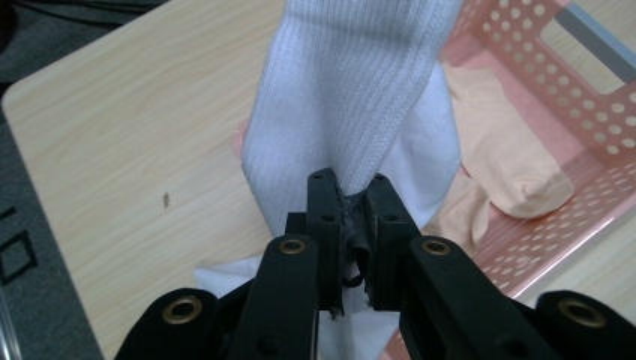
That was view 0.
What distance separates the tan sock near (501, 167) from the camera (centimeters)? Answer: 30.9 centimeters
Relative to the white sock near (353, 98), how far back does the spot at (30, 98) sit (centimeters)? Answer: 27.2 centimeters
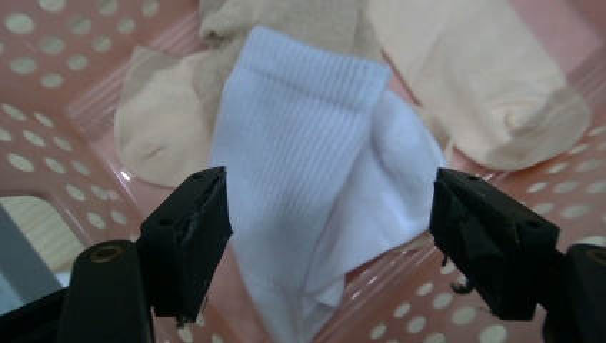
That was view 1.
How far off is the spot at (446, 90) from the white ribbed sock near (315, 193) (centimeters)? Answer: 10.1 centimeters
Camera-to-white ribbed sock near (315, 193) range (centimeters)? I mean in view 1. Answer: 13.0 centimeters
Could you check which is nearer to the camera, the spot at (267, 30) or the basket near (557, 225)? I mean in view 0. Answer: the basket near (557, 225)
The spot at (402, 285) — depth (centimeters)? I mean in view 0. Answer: 7.9 centimeters
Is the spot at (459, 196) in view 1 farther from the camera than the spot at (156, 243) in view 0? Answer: no
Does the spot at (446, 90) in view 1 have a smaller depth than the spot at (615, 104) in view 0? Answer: yes
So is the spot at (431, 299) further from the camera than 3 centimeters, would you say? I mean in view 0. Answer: yes
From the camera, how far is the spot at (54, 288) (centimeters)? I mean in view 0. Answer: 92.6 centimeters
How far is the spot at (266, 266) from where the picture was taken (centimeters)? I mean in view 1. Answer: 13.8 centimeters
